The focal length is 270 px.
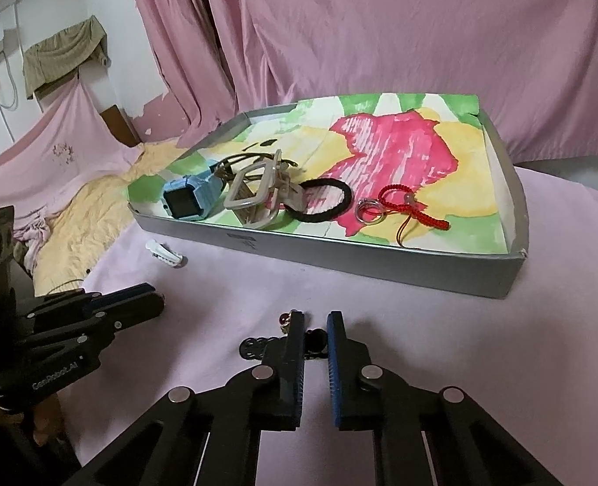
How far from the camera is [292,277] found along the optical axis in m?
0.17

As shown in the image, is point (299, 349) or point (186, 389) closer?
point (186, 389)

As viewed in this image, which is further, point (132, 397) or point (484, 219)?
point (484, 219)

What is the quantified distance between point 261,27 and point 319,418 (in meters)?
1.08

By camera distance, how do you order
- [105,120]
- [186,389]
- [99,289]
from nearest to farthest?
[186,389] → [99,289] → [105,120]

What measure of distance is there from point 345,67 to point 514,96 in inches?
22.83

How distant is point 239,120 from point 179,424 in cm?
41.0

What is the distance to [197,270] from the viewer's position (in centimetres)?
19.6

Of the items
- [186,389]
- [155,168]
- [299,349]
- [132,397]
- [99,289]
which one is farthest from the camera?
[155,168]

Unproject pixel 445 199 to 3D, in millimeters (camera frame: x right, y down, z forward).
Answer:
(109, -33, 179)

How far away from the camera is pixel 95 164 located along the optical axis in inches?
65.80

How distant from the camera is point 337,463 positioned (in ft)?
0.29

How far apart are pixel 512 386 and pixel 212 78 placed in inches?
62.82

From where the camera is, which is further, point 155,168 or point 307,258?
point 155,168

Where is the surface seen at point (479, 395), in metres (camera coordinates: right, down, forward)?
(0.082, 0.070, 0.089)

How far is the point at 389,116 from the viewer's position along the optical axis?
279 mm

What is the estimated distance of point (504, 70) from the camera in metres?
0.53

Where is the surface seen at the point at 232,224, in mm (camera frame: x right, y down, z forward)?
(-56, -16, 219)

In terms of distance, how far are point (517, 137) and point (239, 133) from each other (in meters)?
0.86

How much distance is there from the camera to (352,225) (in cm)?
18.4

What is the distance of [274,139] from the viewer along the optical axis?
13.14 inches

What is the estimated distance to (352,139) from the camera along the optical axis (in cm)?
28.2

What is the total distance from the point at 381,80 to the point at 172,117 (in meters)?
1.57
